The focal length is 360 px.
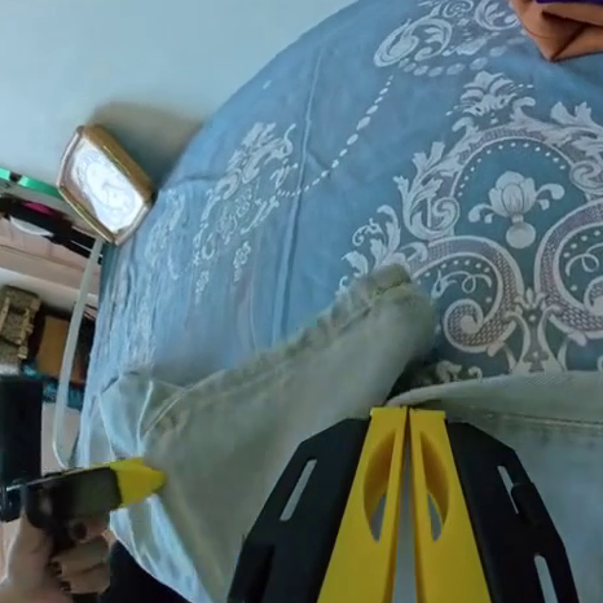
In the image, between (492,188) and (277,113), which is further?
(277,113)

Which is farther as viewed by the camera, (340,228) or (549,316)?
(340,228)

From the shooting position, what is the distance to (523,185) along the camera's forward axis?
1.066 feet

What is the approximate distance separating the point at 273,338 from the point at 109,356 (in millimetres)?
1294

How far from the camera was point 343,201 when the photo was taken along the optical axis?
1.801ft

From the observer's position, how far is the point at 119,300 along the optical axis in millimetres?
1677

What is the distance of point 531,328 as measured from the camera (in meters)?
0.264

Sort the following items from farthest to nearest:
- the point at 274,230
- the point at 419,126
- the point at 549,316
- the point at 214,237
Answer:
1. the point at 214,237
2. the point at 274,230
3. the point at 419,126
4. the point at 549,316

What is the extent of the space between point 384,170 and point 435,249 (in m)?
0.179

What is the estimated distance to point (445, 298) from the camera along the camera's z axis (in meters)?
0.343

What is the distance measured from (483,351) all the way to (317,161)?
1.636ft

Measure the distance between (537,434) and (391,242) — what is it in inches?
11.09

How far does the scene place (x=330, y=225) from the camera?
54.8 cm

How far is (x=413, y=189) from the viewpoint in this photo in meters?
0.443

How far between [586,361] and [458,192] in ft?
0.791

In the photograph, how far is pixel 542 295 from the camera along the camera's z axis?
267 millimetres

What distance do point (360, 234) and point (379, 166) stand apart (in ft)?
0.376

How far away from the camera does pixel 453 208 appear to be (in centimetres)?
38.3

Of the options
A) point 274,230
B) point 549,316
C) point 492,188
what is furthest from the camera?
point 274,230

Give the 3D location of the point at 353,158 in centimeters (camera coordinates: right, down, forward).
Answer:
(7.1, -23.1, 58.0)

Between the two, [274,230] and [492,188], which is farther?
[274,230]

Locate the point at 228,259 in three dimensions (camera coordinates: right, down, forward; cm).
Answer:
(-15.5, -9.2, 79.9)

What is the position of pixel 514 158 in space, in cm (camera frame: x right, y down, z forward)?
(21.1, -17.0, 34.6)
